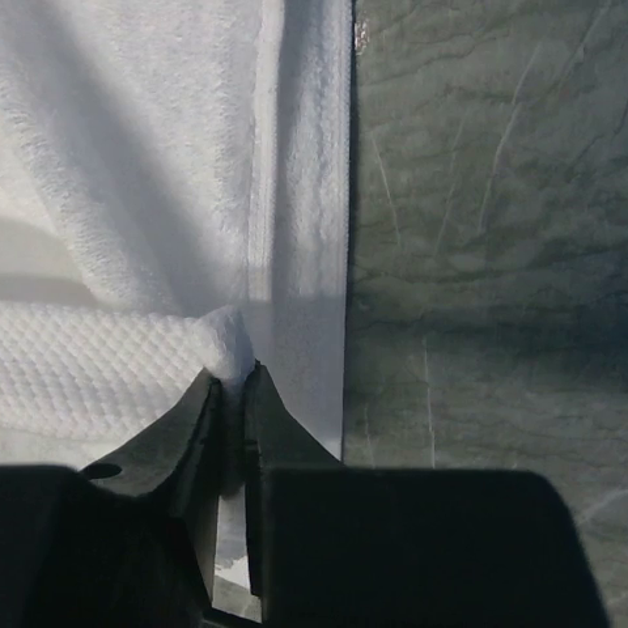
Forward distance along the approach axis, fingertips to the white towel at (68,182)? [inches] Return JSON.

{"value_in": 2.8}

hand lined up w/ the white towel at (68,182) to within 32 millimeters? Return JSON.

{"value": false}

